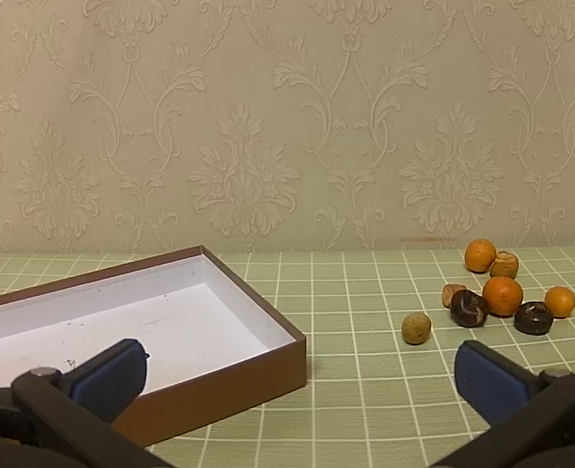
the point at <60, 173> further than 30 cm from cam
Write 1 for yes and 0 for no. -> 1
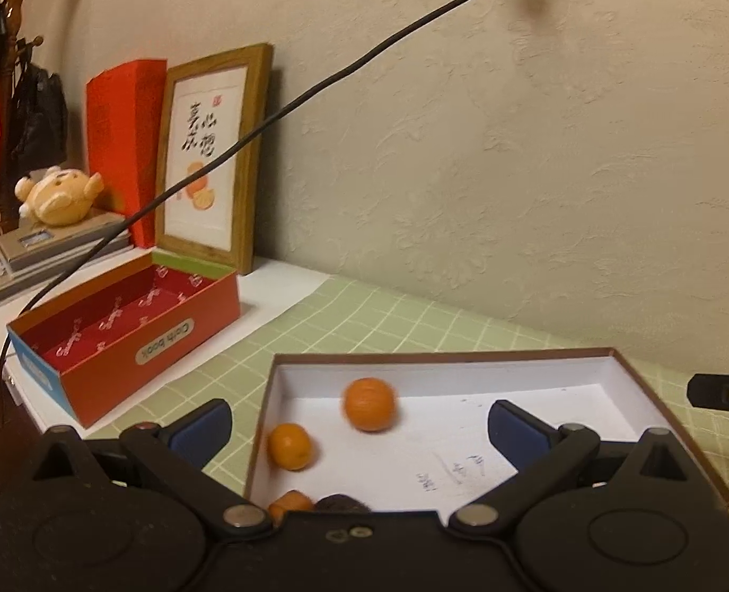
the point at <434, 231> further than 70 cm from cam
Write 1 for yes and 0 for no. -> 0
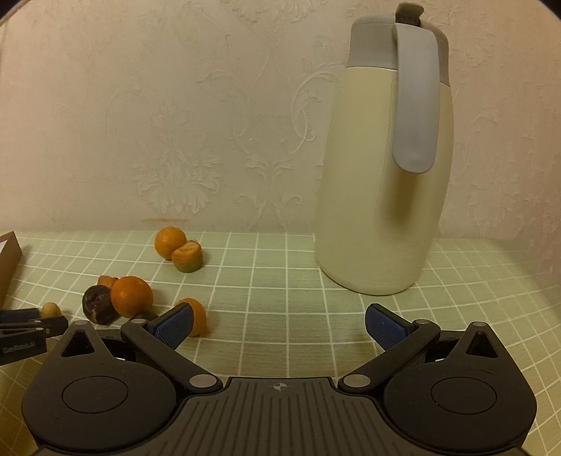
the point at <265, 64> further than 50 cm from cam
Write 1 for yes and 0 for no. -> 0
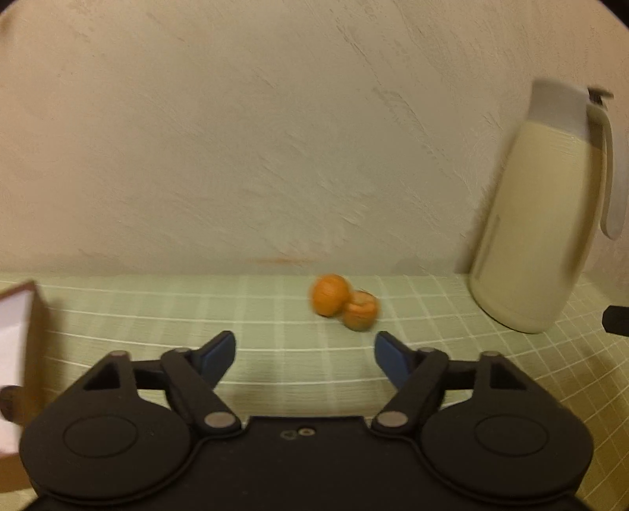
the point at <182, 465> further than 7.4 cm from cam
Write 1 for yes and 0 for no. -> 0
